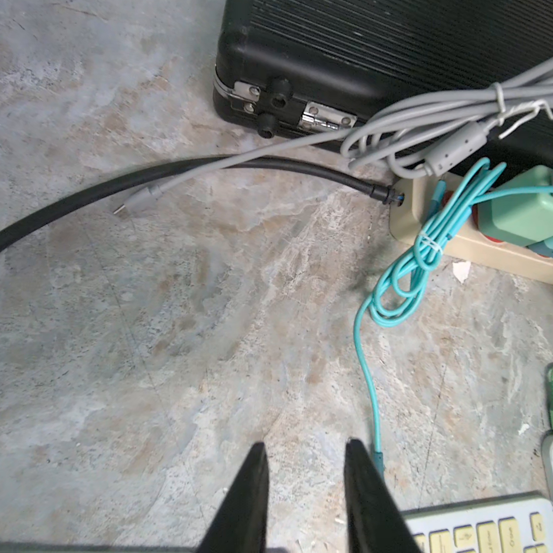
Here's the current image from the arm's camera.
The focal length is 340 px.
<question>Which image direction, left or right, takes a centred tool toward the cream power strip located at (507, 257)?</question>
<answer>right</answer>
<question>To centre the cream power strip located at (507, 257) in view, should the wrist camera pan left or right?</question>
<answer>right</answer>
